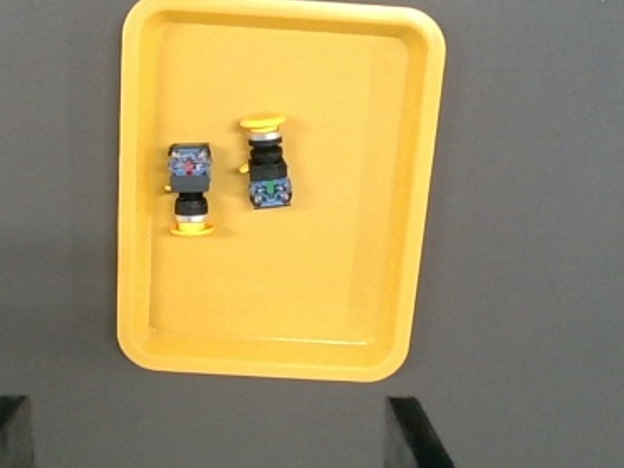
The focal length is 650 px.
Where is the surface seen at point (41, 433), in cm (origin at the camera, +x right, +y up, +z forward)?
(-27.0, -20.0, 63.2)

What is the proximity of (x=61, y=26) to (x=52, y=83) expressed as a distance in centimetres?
5.0

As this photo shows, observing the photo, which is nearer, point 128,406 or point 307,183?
point 307,183

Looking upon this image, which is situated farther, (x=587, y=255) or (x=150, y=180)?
(x=587, y=255)

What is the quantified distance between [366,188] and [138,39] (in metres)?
0.238

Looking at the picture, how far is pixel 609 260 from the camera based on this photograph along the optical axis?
638mm

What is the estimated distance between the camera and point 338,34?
0.552 m

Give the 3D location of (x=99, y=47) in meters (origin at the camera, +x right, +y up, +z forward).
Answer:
(-0.184, 0.161, 0.537)

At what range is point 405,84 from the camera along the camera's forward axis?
0.570 meters

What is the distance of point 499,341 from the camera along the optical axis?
651mm

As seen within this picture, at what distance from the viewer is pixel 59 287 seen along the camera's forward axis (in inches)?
23.33

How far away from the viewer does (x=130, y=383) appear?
626 mm

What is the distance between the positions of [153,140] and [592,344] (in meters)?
0.460

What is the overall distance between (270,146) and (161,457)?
0.337 metres

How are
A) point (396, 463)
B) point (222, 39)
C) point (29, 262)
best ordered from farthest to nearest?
point (29, 262) → point (222, 39) → point (396, 463)

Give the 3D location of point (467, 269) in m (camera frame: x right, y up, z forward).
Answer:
(0.142, -0.032, 0.627)

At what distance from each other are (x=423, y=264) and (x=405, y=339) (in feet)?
0.235

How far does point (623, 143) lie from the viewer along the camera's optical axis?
0.608 m

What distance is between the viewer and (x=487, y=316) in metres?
0.642

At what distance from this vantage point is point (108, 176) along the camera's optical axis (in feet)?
1.866

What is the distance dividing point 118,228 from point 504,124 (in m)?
0.359

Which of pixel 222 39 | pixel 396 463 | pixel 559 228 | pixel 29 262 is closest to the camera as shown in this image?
pixel 396 463

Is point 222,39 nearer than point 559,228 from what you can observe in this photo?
Yes
